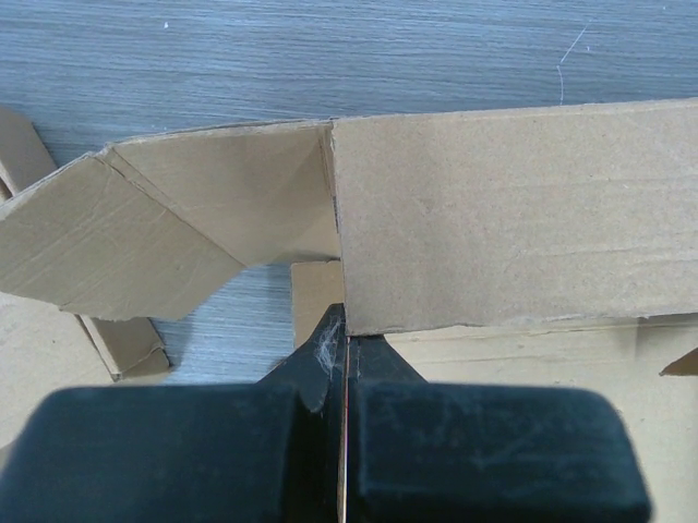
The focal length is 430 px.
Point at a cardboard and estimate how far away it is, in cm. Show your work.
Position in the image: (517, 215)
Edges: (344, 119), (357, 333)
Span in pixels = sqrt((357 - 344)^2 + (333 - 119)^2) = 214 px
True span: about 5.6 cm
Distance from the camera = focal length * true span / span in pixels = 430 * 5.6 / 214 = 11.3 cm
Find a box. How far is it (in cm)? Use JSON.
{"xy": [55, 349], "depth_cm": 23.4}
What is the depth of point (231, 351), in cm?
29.6
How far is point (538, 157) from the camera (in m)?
0.113
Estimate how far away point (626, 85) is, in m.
0.288
